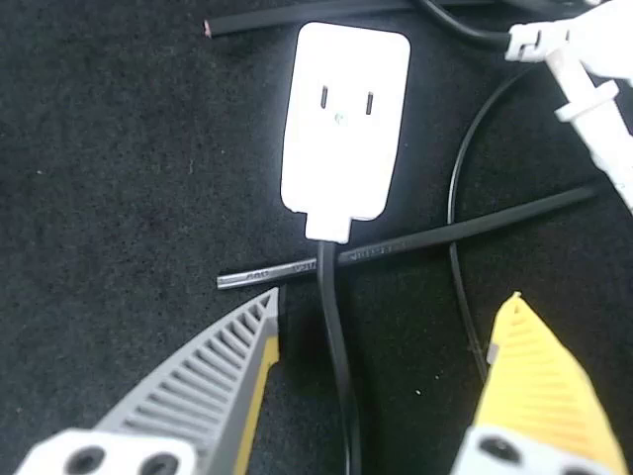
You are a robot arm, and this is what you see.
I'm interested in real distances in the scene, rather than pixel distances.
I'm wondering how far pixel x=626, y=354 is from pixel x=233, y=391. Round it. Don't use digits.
twelve centimetres
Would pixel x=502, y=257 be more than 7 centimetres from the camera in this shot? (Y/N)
Y
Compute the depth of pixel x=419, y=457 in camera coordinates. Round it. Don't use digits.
thirteen centimetres
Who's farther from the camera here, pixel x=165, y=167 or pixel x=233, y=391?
pixel x=165, y=167
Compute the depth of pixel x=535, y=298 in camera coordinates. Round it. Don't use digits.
thirteen centimetres
